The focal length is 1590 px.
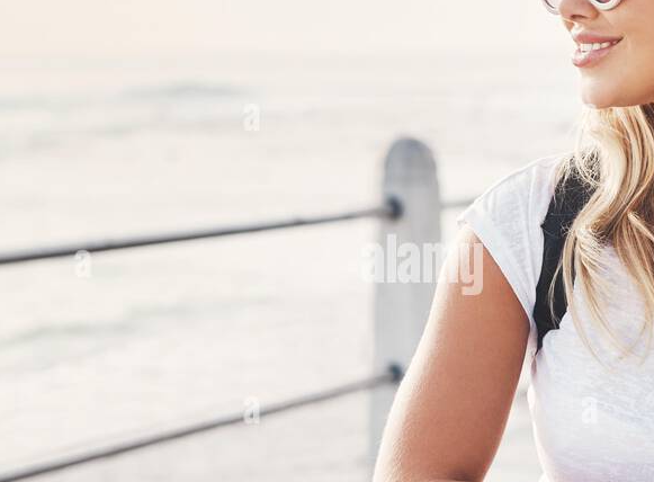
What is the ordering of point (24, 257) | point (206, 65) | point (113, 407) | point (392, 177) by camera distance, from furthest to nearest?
point (206, 65)
point (113, 407)
point (392, 177)
point (24, 257)

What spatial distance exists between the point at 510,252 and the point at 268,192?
91.1ft

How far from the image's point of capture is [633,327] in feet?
6.50

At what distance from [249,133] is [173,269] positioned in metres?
17.2

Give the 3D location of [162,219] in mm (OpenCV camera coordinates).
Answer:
(-2698, -355, 26475)

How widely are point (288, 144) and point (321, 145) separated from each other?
0.78m

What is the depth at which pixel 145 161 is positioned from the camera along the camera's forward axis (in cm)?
3365

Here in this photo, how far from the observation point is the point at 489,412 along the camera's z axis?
2016 mm

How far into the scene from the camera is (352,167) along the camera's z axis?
34.1 m

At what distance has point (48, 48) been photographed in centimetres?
5421

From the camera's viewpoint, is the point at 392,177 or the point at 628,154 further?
the point at 392,177

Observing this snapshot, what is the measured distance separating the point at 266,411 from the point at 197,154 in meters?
29.2

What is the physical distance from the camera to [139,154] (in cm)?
3462

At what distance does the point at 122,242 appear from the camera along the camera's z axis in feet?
16.6

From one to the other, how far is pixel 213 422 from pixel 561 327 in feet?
12.5

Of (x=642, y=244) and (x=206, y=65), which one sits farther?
(x=206, y=65)

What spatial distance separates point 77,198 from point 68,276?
7.02 meters

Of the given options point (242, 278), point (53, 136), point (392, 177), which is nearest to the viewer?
point (392, 177)

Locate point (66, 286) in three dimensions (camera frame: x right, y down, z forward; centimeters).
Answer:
(-333, 59, 2065)

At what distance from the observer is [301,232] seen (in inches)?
952

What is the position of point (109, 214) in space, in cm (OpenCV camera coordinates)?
(-366, -44, 2719)

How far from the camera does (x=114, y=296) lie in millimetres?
20311

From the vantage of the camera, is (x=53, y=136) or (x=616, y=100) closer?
(x=616, y=100)
